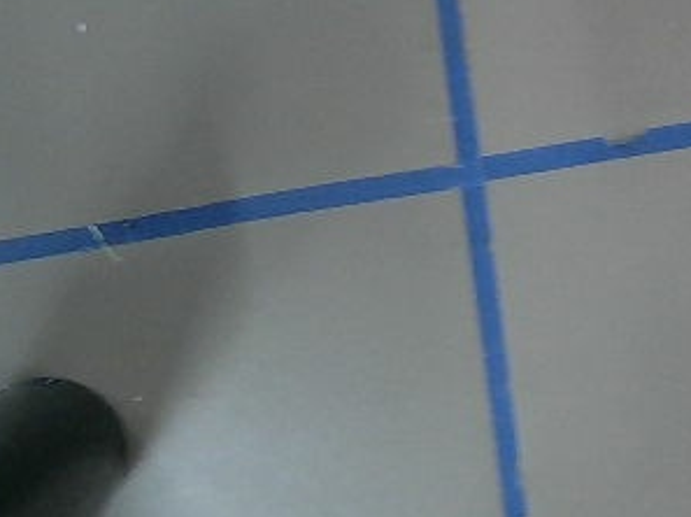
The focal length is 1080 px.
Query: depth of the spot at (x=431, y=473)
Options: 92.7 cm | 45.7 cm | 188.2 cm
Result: 45.7 cm
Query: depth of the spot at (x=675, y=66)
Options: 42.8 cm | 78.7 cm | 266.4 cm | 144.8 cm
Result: 42.8 cm
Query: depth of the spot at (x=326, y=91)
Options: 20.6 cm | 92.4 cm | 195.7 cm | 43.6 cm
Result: 43.6 cm
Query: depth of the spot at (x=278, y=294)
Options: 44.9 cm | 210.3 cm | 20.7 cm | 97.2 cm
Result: 44.9 cm
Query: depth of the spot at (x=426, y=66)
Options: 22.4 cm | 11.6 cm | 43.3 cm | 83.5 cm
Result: 43.3 cm
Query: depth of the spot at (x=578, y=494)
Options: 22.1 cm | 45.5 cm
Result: 45.5 cm
